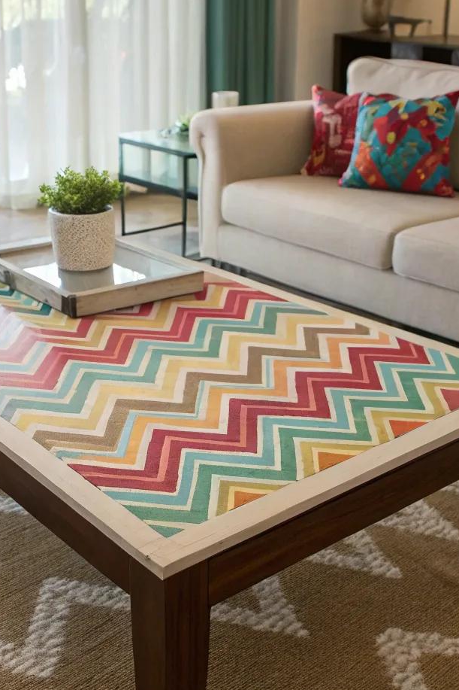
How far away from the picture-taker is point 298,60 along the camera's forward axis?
5.45 metres

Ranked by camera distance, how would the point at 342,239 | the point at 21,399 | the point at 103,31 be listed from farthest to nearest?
the point at 103,31, the point at 342,239, the point at 21,399

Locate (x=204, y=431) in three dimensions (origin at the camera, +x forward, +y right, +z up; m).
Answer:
(1.65, -0.04, -0.14)

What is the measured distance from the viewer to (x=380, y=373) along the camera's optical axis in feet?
6.25

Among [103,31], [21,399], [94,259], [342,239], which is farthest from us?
[103,31]

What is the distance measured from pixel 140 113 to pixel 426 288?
260 centimetres

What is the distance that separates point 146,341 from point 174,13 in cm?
353

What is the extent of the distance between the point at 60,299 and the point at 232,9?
11.4 feet

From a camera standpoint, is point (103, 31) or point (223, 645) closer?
point (223, 645)

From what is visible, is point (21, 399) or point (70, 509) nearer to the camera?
point (70, 509)

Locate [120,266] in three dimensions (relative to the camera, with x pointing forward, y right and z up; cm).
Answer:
(246, -27, 20)

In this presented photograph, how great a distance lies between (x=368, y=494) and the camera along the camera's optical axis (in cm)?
157

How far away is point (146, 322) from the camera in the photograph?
2.15 m

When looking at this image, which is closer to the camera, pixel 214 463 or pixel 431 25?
pixel 214 463

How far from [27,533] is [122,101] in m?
3.37

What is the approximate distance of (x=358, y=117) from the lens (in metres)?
3.46

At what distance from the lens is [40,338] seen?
2.04m

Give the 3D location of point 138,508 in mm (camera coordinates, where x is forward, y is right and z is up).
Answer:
(1415, -130, -231)

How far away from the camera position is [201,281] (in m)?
2.34

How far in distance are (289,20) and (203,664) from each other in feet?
15.1

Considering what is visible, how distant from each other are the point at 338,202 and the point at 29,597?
1.79m

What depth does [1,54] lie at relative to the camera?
179 inches

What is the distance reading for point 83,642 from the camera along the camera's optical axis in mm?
1813
